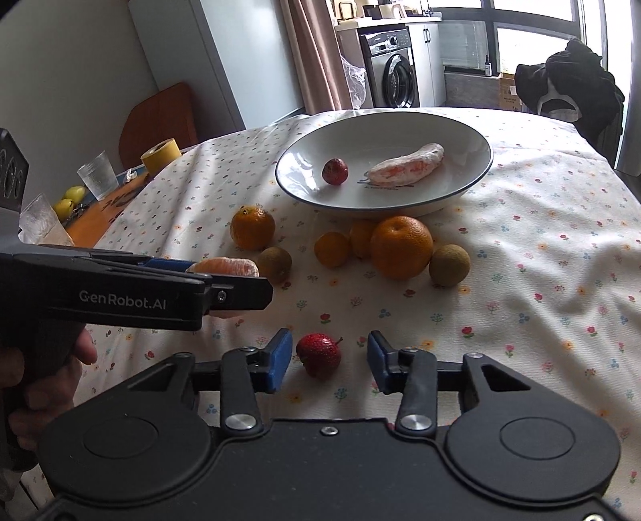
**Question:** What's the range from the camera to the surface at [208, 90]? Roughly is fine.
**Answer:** About 904 mm.

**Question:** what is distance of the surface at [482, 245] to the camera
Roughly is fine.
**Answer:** About 199 mm.

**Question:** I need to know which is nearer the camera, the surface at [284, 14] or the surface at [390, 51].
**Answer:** The surface at [284, 14].

